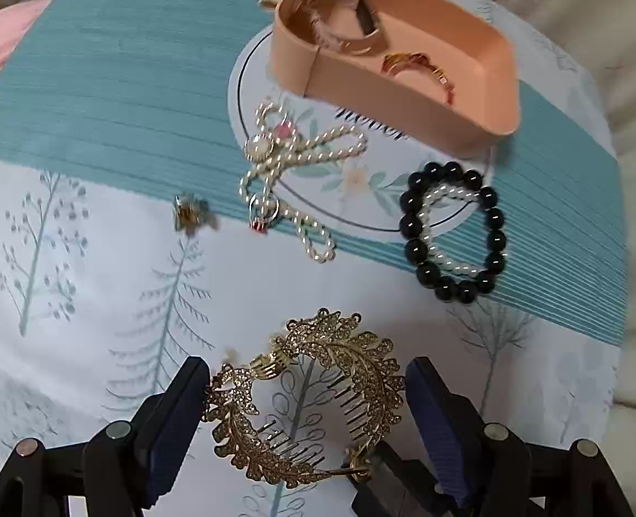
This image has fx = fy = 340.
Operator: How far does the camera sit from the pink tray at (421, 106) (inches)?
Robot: About 7.3in
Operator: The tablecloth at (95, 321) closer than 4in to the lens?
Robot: Nope
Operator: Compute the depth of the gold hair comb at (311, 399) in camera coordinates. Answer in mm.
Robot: About 183mm
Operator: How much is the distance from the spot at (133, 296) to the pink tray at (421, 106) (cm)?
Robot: About 20.3cm
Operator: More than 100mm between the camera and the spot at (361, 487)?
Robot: Yep
